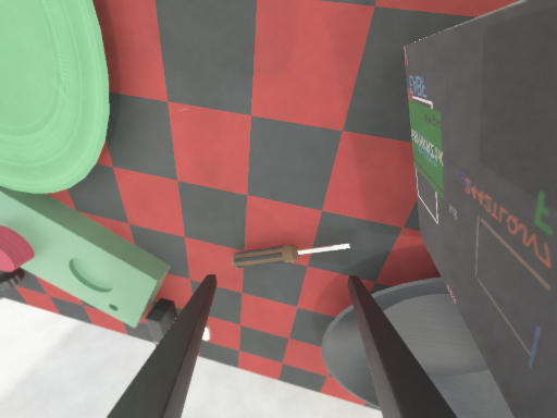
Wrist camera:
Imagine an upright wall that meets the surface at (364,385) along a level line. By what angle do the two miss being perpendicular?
Approx. 34 degrees.
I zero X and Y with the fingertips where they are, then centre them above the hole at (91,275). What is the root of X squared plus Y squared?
Approx. 18.7 centimeters.
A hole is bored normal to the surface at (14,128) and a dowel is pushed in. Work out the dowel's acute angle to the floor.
Approx. 71 degrees.
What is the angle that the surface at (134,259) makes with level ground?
Approx. 89 degrees.
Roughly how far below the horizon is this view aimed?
Approx. 57 degrees.
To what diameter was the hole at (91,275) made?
Approx. 4.2 centimeters.
